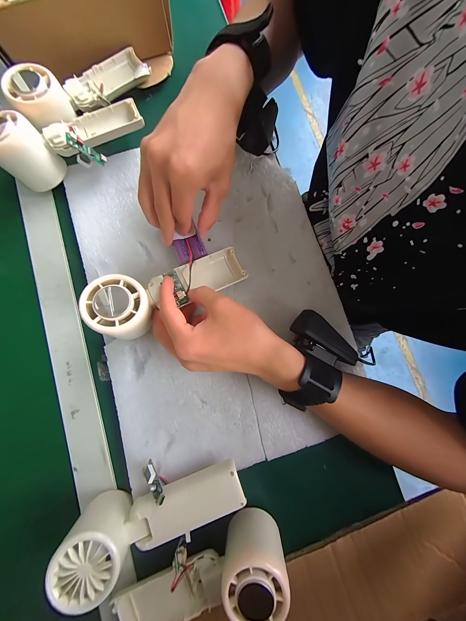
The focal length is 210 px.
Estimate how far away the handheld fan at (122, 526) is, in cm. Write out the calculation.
Edge pixels: (45, 589), (233, 461)
True span ≈ 21.1 cm
Span in pixels = √((233 − 45)² + (589 − 461)²) = 227 px
Distance from the camera = focal length × true span / span in pixels = 210 × 21.1 / 227 = 19.5 cm
